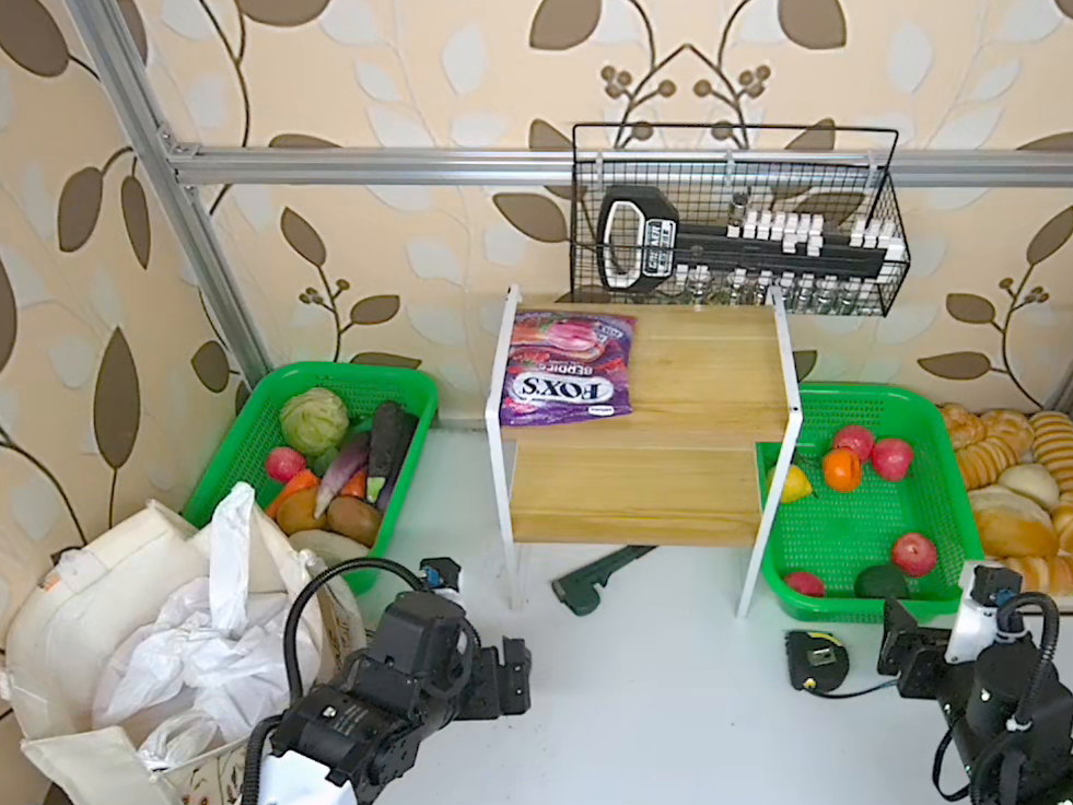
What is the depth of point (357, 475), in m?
1.10
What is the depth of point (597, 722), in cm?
105.6
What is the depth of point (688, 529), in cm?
90.3
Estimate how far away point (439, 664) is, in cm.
62.2
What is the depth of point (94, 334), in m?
0.84
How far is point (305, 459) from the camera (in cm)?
112.7
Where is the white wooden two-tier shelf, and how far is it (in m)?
(605, 424), 0.764 m
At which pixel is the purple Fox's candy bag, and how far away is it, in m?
(550, 374), 0.780 m
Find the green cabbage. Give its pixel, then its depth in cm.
(313, 420), 112.5 cm
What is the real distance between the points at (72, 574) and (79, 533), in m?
0.06
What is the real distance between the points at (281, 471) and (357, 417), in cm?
13.1
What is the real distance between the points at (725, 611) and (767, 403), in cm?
32.6
